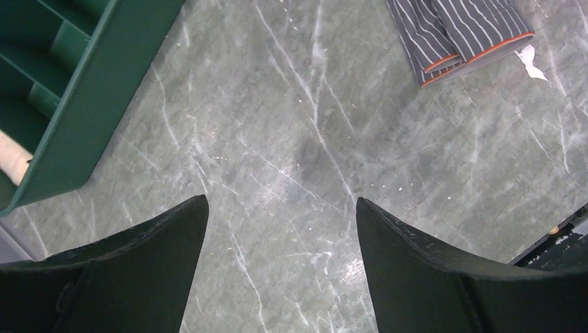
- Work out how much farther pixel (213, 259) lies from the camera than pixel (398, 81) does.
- Pixel (213, 259) sits 5.2 cm further back.
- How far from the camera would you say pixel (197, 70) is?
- 30.0 cm.
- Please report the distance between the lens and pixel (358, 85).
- Somewhere near 27.7 cm.
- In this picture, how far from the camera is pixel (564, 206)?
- I'd say 26.0 cm.
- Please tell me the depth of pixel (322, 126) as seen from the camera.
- It's about 28.6 cm away.
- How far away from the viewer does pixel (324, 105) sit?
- It's 28.4 cm away.
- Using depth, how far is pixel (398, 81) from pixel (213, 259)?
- About 25.8 cm, straight-line.
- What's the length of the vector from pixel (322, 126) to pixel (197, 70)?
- approx 13.8 cm
